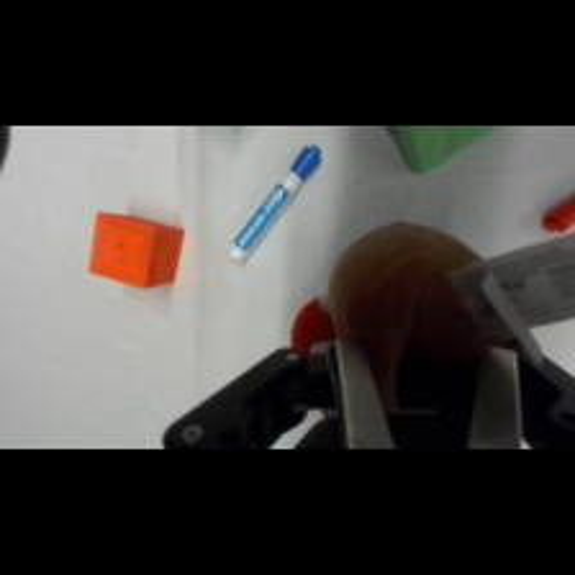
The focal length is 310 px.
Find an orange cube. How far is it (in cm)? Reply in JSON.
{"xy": [134, 250], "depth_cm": 26.9}
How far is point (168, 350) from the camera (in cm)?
33.5
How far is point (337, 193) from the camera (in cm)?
28.6
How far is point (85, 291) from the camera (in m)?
0.338
